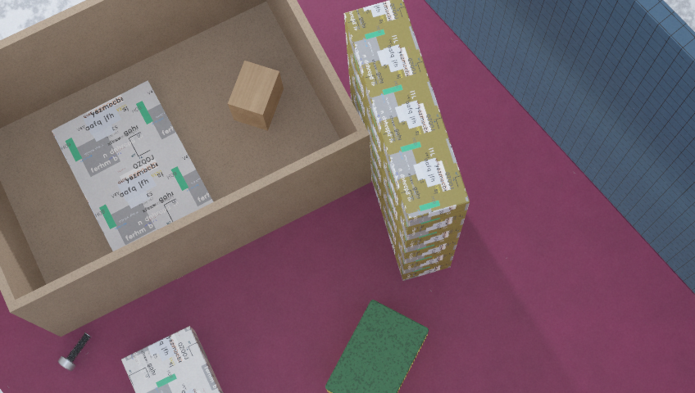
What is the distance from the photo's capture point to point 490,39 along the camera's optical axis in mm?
1378

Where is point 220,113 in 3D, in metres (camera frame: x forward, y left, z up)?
(1.263, 0.144, 0.095)

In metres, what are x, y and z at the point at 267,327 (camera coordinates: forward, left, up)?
(1.201, 0.087, -0.142)

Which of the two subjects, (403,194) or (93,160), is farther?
(93,160)

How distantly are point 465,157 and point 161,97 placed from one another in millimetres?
353

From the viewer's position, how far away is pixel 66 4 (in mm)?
2168

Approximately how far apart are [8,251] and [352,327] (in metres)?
0.366

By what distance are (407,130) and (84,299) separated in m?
0.392

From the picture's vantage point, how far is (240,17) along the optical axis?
4.241 feet

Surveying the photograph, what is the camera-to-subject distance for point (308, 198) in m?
1.178

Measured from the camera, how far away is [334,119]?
3.974ft

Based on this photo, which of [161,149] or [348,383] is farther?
[161,149]

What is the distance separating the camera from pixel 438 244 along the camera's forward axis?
107.3 cm

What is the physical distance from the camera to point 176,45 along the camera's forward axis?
128.6cm

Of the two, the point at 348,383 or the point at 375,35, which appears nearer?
the point at 375,35

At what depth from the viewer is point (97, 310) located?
1182 millimetres

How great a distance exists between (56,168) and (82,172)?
1.46 inches
